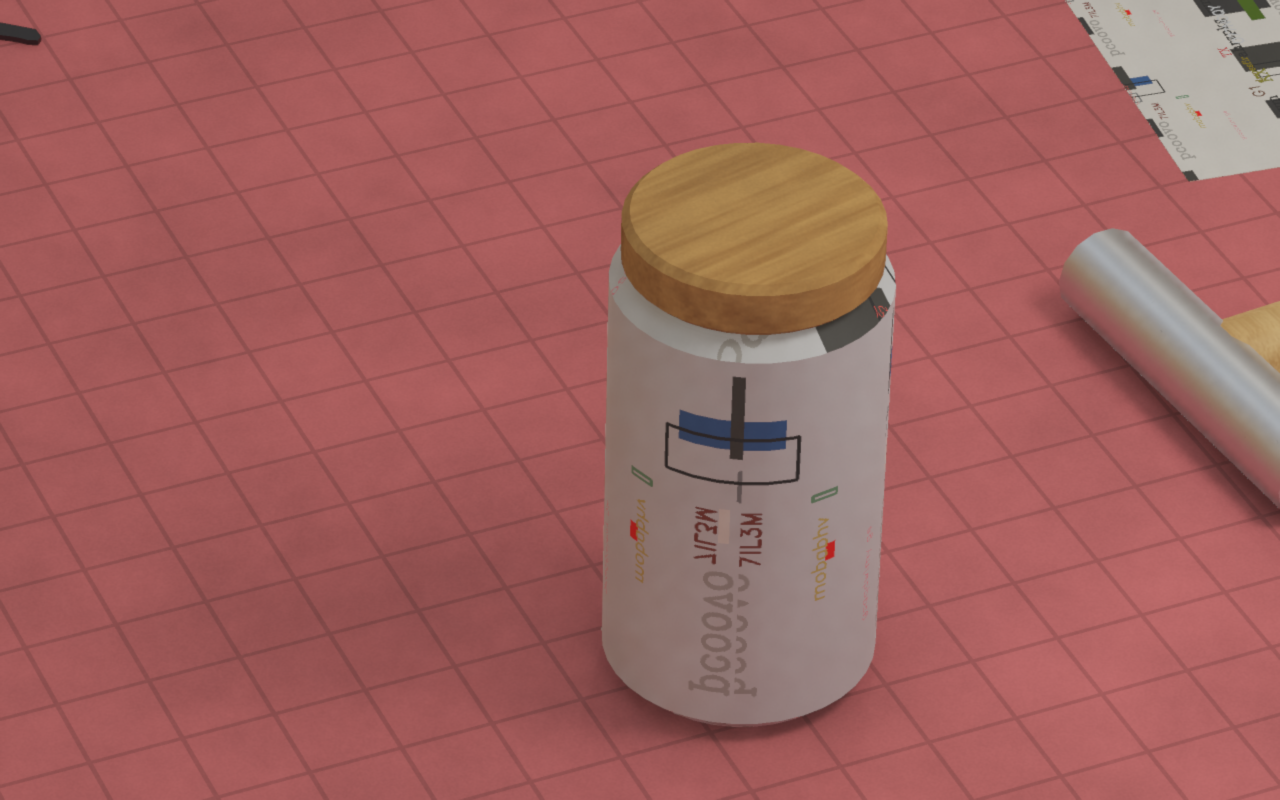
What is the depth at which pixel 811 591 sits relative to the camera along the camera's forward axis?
139.4 centimetres

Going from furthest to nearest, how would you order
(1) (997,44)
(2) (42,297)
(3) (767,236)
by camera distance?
(1) (997,44) > (2) (42,297) > (3) (767,236)

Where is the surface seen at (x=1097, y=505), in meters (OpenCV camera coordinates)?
(0.124, 0.028, 1.501)

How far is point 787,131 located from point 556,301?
0.111 metres

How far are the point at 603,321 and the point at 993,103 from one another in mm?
163

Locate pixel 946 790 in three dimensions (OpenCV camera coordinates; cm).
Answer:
(7.7, 9.9, 140.5)

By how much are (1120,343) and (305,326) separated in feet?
0.748

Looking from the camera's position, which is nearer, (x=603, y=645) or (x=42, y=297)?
(x=603, y=645)

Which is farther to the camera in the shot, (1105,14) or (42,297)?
(1105,14)

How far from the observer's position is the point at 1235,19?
1698 mm

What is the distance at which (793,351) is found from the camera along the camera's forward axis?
1349 millimetres

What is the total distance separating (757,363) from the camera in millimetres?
1347

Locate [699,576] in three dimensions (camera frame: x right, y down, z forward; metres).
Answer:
(0.015, 0.044, 1.389)

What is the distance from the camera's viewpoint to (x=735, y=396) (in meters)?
1.353

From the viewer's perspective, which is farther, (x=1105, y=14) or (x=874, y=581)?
(x=1105, y=14)

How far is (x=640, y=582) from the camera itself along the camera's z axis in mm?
1402

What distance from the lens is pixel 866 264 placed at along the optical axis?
135.0cm

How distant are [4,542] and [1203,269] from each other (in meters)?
0.357

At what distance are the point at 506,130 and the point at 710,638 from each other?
0.286 metres

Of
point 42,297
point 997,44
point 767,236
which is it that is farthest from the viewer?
point 997,44

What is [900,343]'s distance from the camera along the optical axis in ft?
5.116

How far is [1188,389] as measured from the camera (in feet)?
4.970

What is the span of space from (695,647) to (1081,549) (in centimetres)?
13.5
